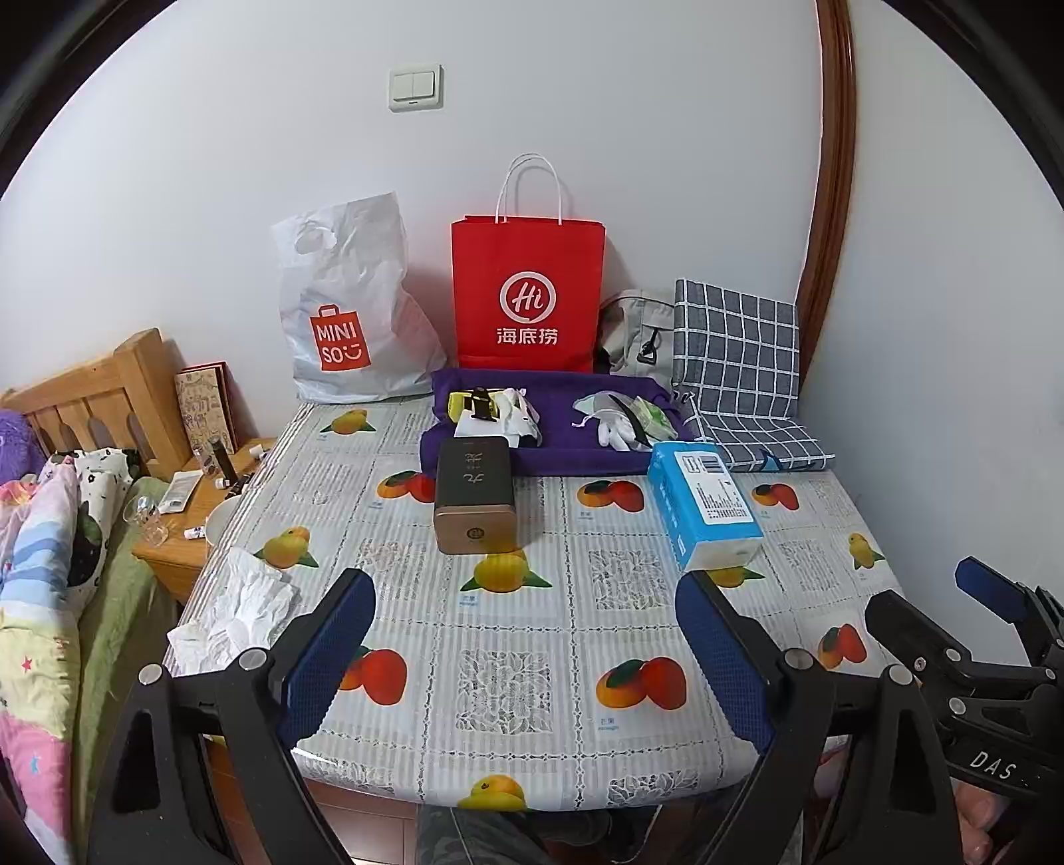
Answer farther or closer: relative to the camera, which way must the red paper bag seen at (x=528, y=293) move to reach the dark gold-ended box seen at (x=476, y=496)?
closer
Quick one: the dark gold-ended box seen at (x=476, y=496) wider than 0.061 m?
yes
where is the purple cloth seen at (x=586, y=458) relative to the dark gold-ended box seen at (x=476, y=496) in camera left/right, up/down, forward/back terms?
0.122 m to the right, 0.038 m up, 0.103 m forward
